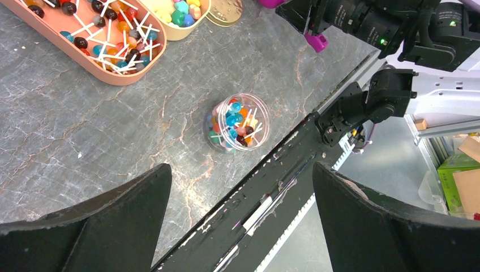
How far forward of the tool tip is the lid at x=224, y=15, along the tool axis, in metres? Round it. 0.34 metres
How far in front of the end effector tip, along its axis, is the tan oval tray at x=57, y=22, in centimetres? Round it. 20 centimetres
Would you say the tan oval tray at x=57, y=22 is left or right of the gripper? left
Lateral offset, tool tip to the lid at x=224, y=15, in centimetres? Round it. left: 3 centimetres
